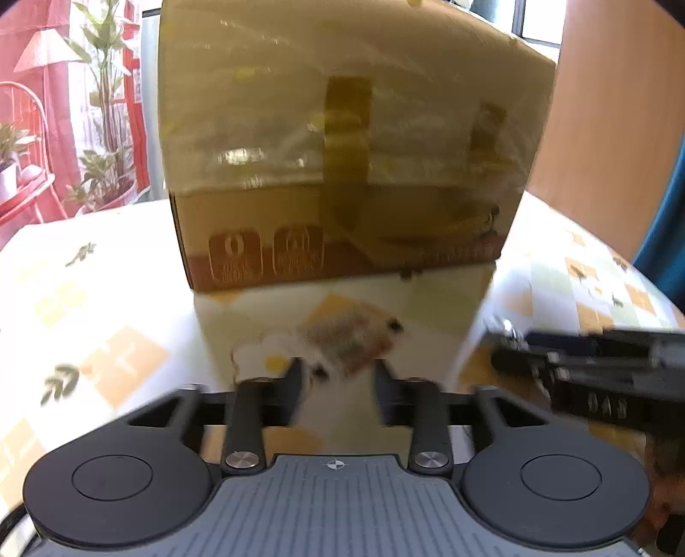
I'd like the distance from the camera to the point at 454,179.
I'd say 7.8 in.

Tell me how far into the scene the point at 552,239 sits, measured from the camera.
13.2 in or so.

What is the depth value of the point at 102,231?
Close to 10.5 in.

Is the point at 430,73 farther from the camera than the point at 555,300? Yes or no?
no

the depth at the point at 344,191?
7.3 in from the camera.

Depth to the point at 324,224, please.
Roughly 7.8 in.

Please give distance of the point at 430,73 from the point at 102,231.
I get 13.1 in.

